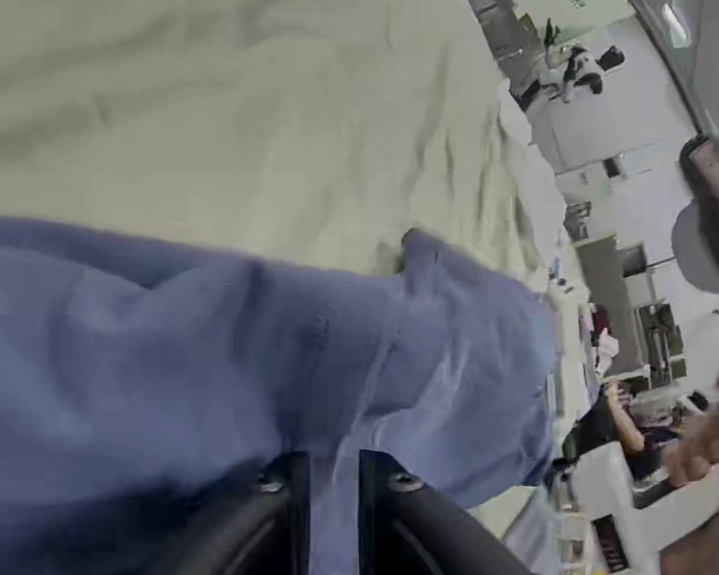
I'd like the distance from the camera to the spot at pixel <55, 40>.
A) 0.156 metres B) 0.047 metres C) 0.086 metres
C
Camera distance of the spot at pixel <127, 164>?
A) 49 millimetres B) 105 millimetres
B
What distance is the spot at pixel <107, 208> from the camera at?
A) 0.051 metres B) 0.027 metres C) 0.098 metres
C
